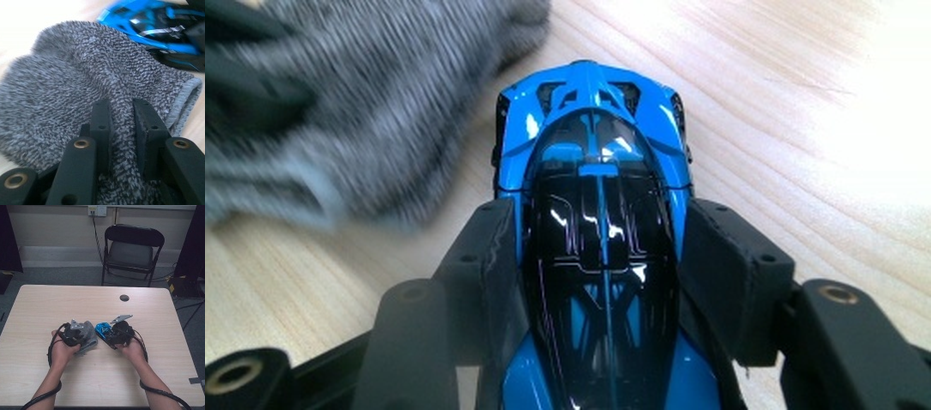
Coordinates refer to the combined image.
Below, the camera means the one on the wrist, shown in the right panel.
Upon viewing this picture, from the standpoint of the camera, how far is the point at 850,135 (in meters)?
0.16

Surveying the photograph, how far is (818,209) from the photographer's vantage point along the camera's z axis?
142 mm

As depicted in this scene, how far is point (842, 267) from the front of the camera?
0.436ft

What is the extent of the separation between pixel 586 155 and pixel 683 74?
0.08 m

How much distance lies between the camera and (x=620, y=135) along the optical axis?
0.12 metres

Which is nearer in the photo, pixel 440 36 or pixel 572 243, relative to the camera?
pixel 572 243

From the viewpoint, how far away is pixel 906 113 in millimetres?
162

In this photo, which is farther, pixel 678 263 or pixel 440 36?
pixel 440 36

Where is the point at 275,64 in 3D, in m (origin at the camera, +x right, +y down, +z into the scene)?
(-0.088, -0.043, 0.111)

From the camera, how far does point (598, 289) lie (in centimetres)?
9.5

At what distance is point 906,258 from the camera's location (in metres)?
0.14

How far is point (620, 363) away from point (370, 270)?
92 mm

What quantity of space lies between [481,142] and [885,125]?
17.3 cm

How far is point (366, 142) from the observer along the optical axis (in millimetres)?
119

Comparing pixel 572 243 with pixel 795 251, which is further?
pixel 795 251

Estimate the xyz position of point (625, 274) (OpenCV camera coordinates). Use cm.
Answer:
(1.5, 1.8, 9.5)

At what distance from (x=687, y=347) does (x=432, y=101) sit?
109 mm
